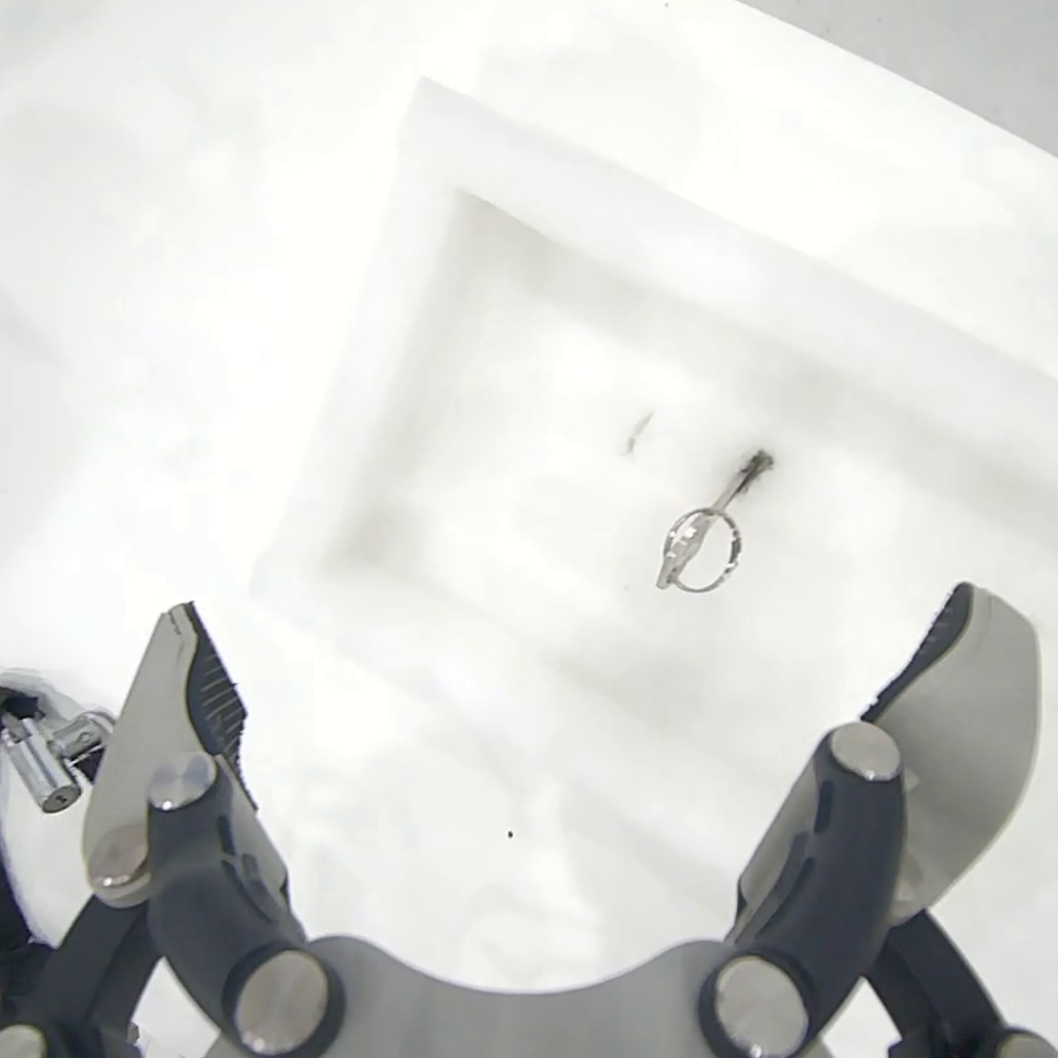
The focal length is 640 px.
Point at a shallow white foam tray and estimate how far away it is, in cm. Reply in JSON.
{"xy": [565, 354], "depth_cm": 20.1}
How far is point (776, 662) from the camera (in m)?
0.206
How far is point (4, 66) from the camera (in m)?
0.226
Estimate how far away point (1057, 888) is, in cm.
20.9
